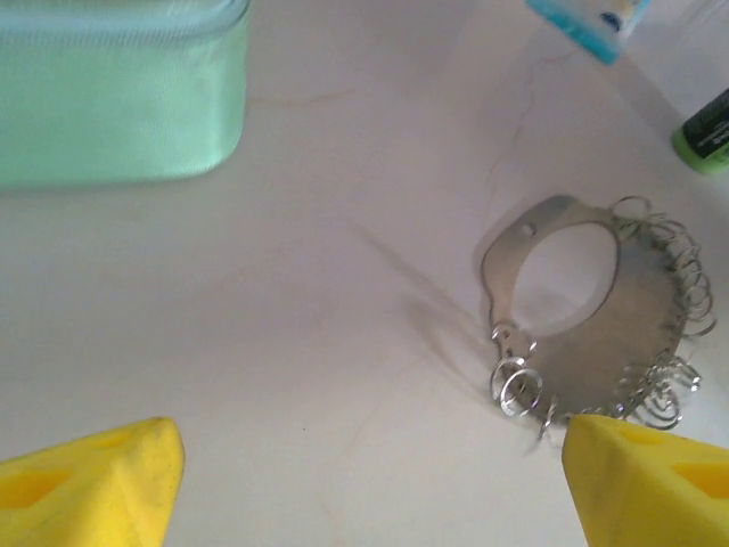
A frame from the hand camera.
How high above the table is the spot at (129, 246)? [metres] 0.000 metres
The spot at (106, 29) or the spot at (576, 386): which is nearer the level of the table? the spot at (576, 386)
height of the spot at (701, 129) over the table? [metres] 0.023 metres
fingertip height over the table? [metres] 0.098 metres
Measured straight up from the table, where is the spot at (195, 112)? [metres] 0.045 metres
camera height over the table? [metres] 0.193 metres
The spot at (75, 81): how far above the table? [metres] 0.064 metres
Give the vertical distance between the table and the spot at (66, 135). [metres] 0.037 metres
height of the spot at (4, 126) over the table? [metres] 0.043 metres
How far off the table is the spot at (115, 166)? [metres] 0.016 metres
